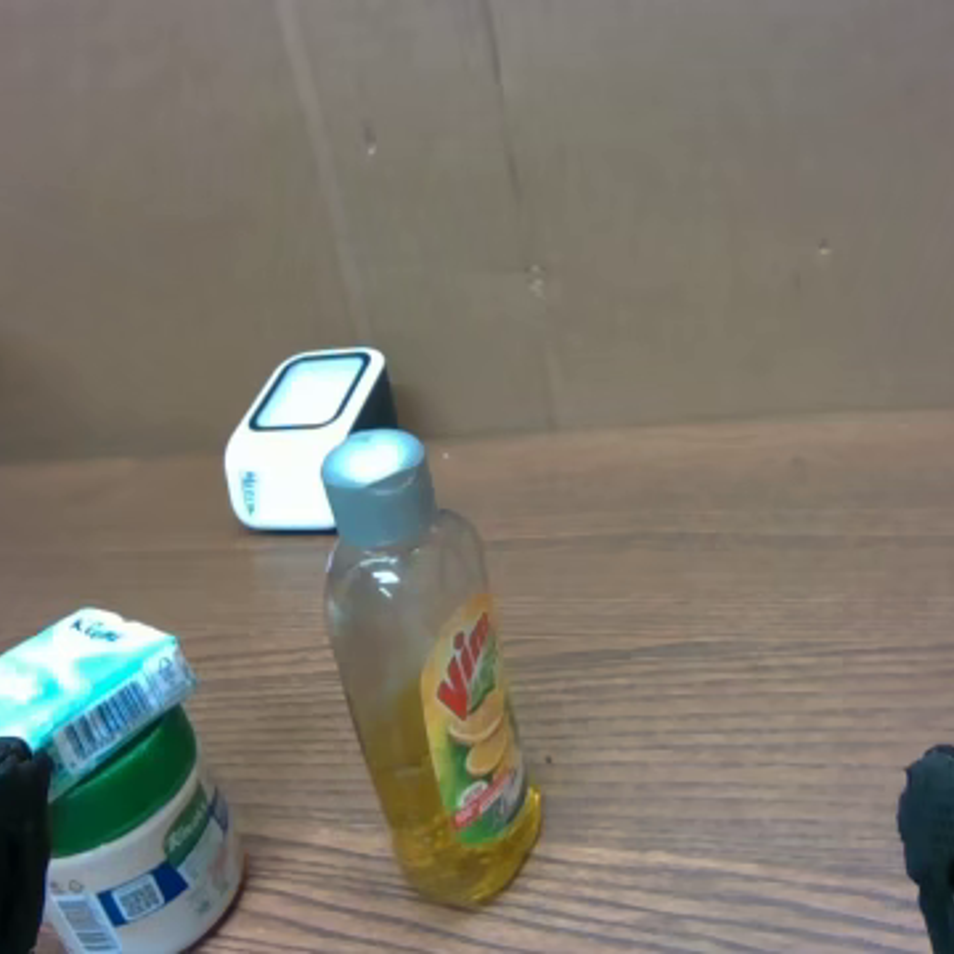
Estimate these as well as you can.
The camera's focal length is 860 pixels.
I need to line up with the bottle at (412,626). How far sideways? No need to be exact. Write numbers in words. Left one inch.
If you want to line up with the barcode label at (75,918), is it a left or a right move? Left.
in gripper frame, up/down to the barcode label at (75,918)? No need to be exact. Write numbers in words. Down seven inches.
Depth to the barcode label at (75,918), please. No need to be exact. Write numbers in words. Eleven inches.
How far forward is the bottle at (412,626), measured from the fingertips along where the gripper points? No need to be exact. Write numbers in words. Six inches.
